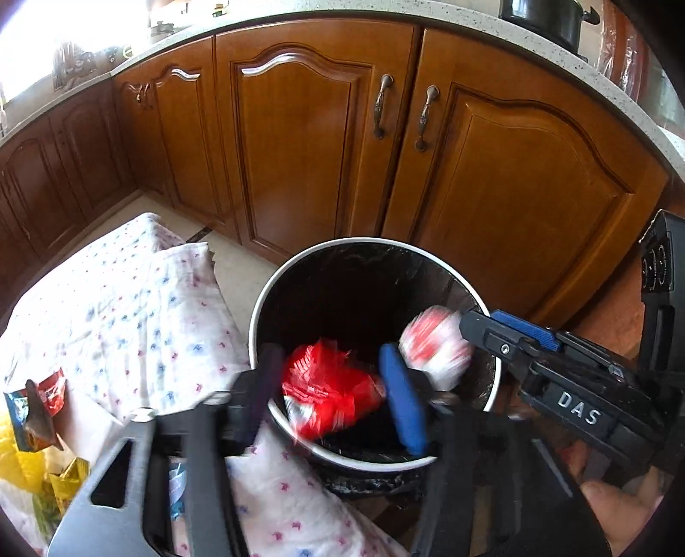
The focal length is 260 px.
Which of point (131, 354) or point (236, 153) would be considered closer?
point (131, 354)

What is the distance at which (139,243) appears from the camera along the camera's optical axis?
349 mm

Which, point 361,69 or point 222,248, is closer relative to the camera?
point 361,69

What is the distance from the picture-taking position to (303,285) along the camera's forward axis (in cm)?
23.6

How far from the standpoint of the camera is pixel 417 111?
31.9cm

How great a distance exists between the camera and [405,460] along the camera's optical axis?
127 millimetres

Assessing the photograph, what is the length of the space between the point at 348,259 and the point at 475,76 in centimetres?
31.3

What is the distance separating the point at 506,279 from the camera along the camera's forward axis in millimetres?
416

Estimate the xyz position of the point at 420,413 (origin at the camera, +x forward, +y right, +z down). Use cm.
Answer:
(7.2, 2.8, 4.1)

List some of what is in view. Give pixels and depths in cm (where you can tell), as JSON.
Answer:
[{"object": "yellow bag", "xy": [22, 467]}, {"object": "patterned cloth", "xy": [129, 309], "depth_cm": 20.5}, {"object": "leftover snack packets", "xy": [37, 407]}, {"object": "bin", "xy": [256, 326], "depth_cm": 17.6}, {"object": "white-and-red wrapper", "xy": [437, 347]}, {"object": "red wrapper", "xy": [326, 399]}]

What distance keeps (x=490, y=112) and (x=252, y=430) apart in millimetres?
421

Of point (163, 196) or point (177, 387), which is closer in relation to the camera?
point (177, 387)

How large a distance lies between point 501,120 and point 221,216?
820 millimetres

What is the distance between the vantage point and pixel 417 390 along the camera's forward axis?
8.2 centimetres

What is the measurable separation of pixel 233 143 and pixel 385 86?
1.369ft

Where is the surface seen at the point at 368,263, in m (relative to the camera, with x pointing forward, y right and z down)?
(0.259, 0.039, -0.018)

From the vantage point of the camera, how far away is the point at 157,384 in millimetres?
165

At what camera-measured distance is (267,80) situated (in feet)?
1.303
